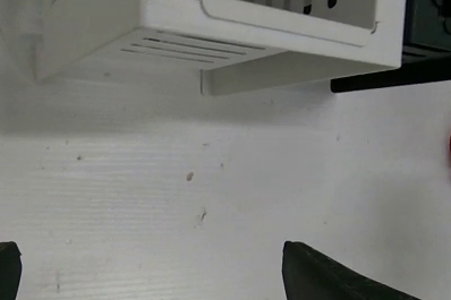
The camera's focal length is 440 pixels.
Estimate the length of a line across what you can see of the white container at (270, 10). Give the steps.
Actual size ≈ 14.4 cm
Edge pixels: (45, 10), (403, 10)
Size in pixels = 403 − 45 = 358 px
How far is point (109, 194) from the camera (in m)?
0.253
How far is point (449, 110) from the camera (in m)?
0.386
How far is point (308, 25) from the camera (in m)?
0.138
